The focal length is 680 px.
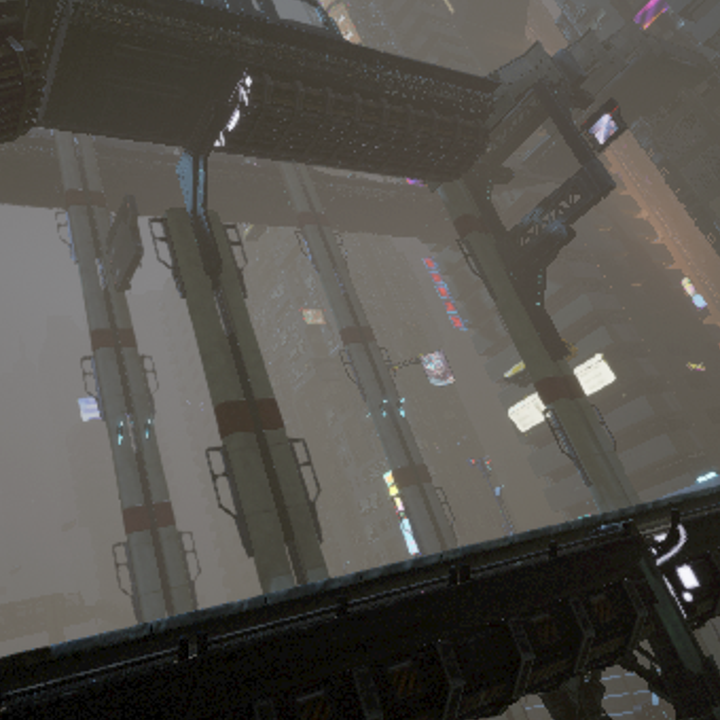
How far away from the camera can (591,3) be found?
54.8 metres

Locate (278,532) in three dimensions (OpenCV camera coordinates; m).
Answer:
(-2.55, 5.02, 20.18)

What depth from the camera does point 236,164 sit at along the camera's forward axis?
4512 centimetres

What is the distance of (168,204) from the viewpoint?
148 feet

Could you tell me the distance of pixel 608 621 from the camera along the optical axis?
11570mm

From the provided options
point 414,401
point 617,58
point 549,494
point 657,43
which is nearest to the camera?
point 617,58

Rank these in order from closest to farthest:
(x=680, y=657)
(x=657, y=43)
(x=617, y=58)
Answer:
(x=680, y=657)
(x=617, y=58)
(x=657, y=43)

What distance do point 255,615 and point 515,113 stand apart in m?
32.9

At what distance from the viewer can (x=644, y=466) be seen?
54.8 meters

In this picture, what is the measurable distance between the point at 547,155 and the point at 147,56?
37.7 m

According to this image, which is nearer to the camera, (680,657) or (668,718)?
(680,657)

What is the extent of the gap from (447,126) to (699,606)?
806 inches

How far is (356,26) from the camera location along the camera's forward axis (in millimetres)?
78387

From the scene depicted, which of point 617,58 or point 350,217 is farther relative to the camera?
point 350,217

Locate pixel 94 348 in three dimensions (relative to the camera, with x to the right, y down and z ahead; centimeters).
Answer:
(-1303, -65, 3138)

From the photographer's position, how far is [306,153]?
25179mm

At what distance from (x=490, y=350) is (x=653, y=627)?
54.3 metres

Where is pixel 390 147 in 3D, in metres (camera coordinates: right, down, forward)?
(1.04, -8.55, 26.97)

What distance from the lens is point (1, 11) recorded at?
55.8 feet

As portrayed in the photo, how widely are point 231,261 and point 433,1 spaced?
60.5 metres

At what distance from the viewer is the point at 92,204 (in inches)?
1385

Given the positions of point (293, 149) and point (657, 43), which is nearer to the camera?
point (293, 149)

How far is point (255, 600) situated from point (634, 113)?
2028 inches
